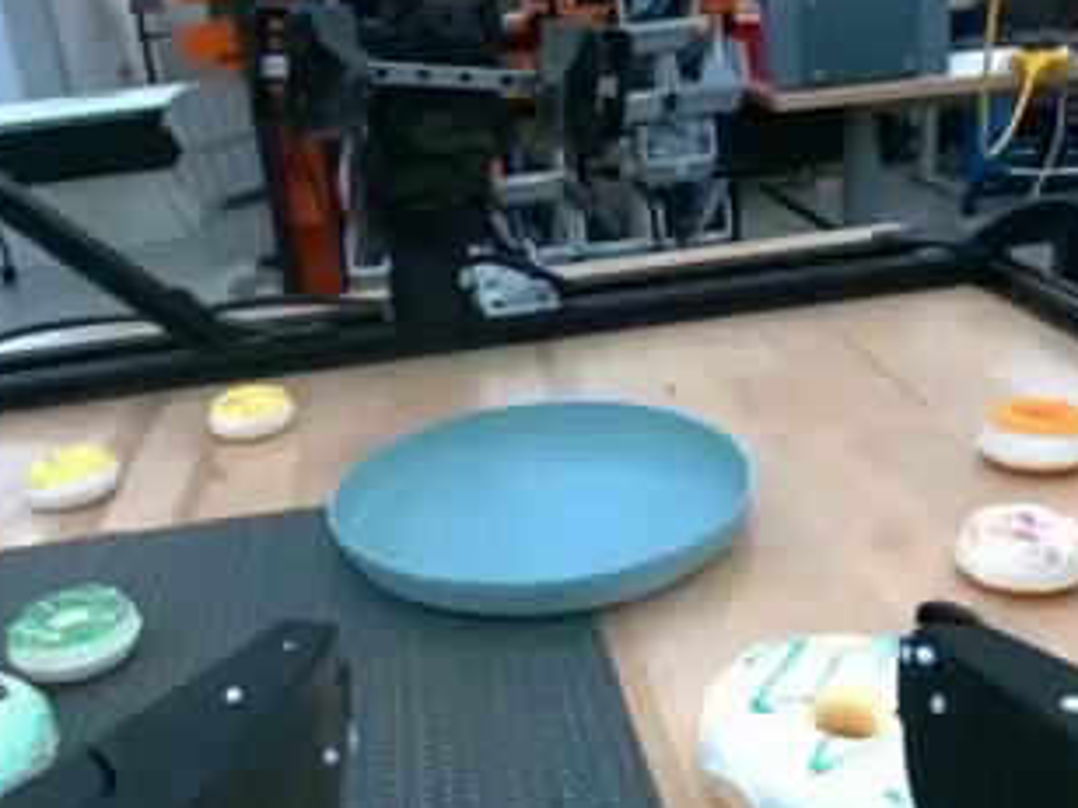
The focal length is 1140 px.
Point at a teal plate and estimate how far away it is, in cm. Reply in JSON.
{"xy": [544, 505], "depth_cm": 51.1}
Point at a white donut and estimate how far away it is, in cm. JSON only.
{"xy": [813, 785], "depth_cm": 29.3}
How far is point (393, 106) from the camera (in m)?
0.555
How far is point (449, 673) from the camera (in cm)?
39.4
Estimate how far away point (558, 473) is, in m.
0.536
